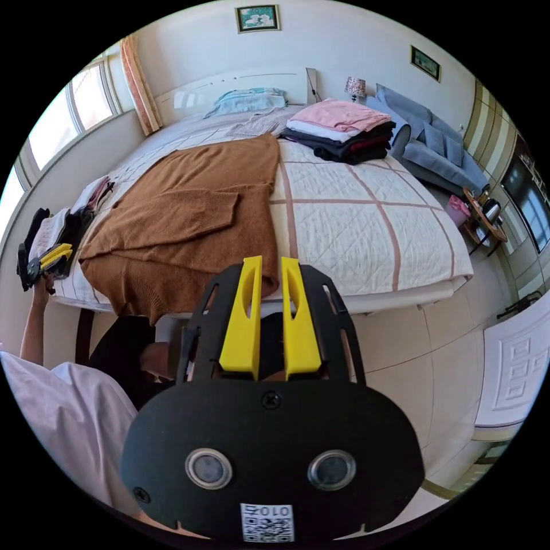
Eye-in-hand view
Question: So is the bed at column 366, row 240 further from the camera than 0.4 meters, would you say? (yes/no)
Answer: no

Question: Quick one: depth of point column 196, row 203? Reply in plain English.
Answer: That's 0.267 meters.

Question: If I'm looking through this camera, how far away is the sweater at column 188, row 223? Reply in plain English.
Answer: Depth: 0.246 meters.

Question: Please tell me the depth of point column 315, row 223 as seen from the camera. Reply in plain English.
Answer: Close to 0.251 meters.

